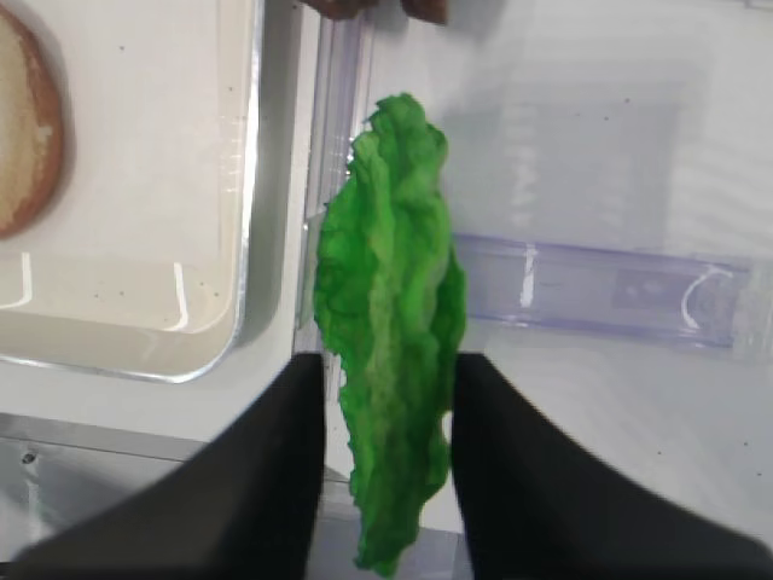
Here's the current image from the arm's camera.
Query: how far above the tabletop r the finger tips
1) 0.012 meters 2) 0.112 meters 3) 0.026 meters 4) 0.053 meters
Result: 2
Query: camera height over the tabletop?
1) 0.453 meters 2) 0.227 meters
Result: 2
